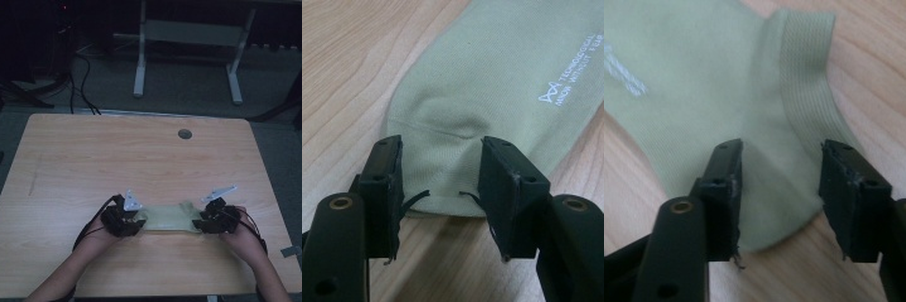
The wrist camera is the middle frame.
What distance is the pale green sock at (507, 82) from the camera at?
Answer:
The camera is 119mm from the pale green sock at (507, 82).
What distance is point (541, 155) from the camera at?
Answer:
The camera is 106mm from point (541, 155).
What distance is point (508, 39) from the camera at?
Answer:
The camera is 131mm from point (508, 39).
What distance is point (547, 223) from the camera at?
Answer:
The camera is 72mm from point (547, 223).
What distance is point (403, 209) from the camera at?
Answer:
The camera is 98mm from point (403, 209).
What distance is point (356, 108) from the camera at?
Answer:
The camera is 124mm from point (356, 108).
